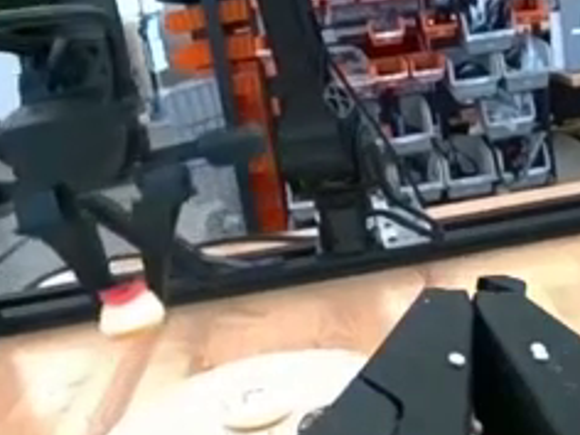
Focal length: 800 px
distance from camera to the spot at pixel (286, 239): 82.0 cm
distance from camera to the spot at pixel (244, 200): 242.5 cm
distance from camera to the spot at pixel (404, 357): 8.0 cm
